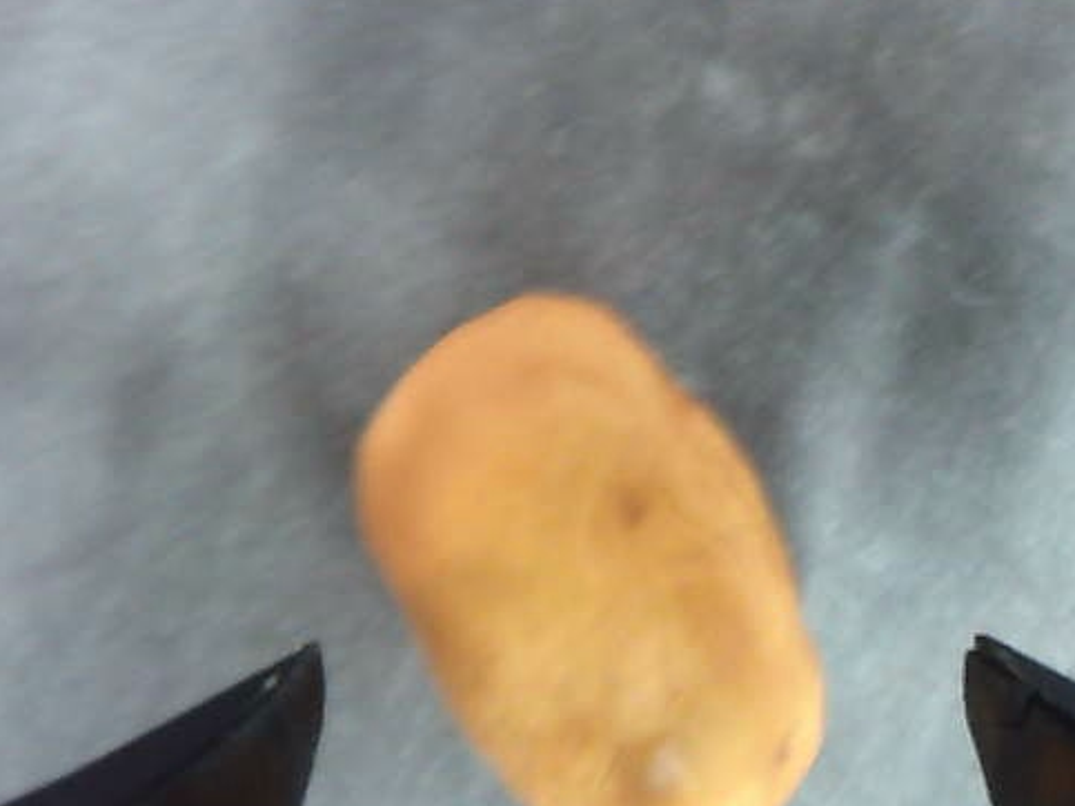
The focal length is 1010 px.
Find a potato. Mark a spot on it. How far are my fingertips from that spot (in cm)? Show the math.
Where the fingertips would meet: at (645, 675), depth ≈ 13.3 cm
Potato: at (568, 526), depth ≈ 13.6 cm
Forward = object depth - fingertip depth = 13.6 - 13.3 = 0.3 cm
Right of the fingertips ≈ -1.0 cm
Down from the fingertips ≈ -1.9 cm
Straight-line distance = sqrt(forward^2 + right^2 + down^2) = sqrt(0.3^2 + (-1.0)^2 + (-1.9)^2) = 2.2 cm
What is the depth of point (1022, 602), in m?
0.225
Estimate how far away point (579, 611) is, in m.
0.136
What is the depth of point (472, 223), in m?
0.182
